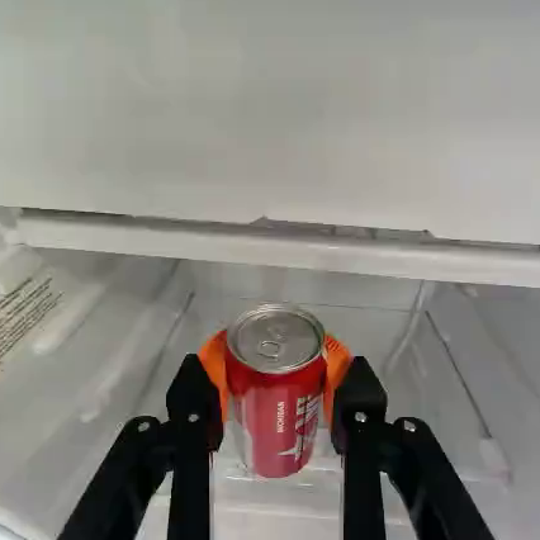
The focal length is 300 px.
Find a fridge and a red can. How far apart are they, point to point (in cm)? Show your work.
Fridge: at (113, 165), depth: about 12.1 cm
Red can: at (274, 355), depth: about 16.6 cm
Difference in the image plane: about 10.7 cm
Depth difference = 16.6 - 12.1 = 4.5 cm
Straight-line distance = sqrt(difference in the image plane^2 + depth difference^2) = sqrt(10.7^2 + 4.5^2) = 11.6 cm
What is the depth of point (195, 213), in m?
0.135
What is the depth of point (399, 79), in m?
0.098
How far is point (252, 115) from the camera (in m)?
0.107
